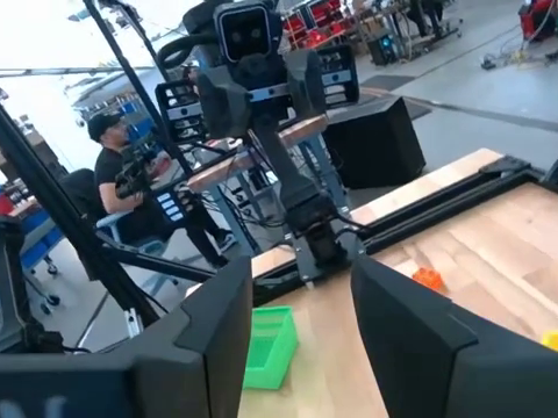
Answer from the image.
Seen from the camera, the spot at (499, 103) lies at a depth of 3.00 meters.
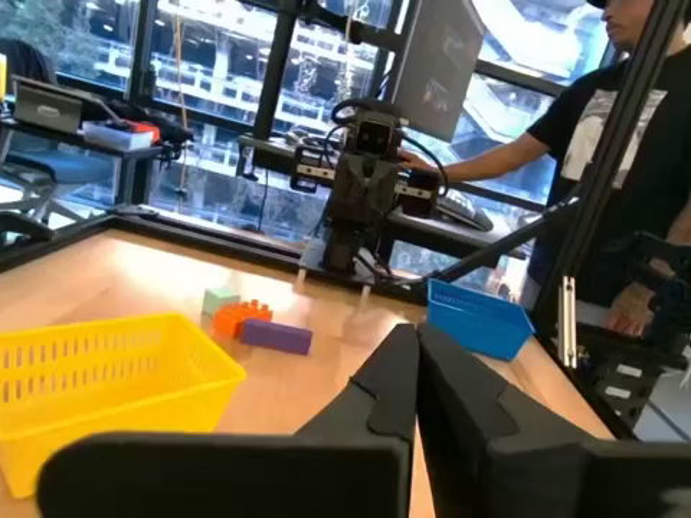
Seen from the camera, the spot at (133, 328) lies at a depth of 0.40 meters.
